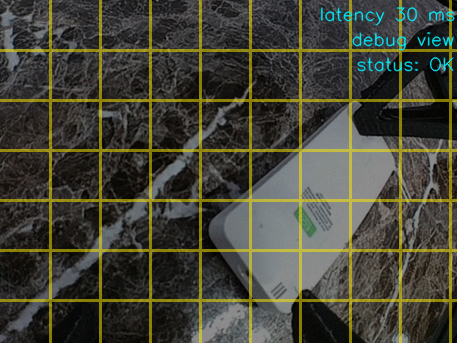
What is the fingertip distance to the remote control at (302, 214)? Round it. Approx. 7 cm
